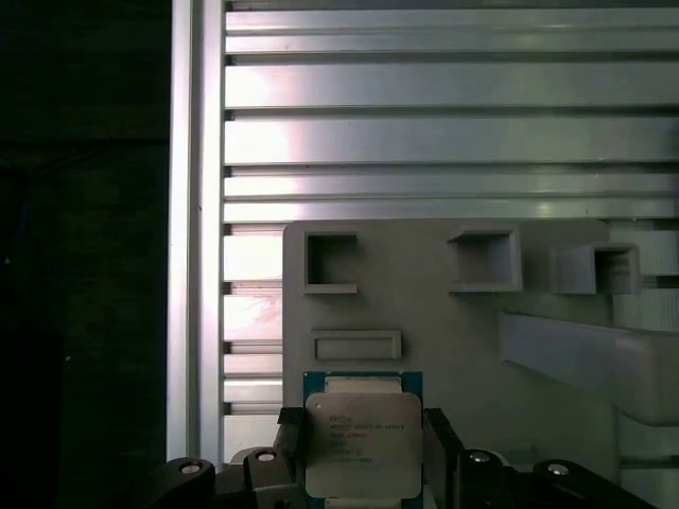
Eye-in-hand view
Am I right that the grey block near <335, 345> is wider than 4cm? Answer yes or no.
No
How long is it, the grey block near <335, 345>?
~5cm
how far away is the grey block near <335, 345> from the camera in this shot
~26cm
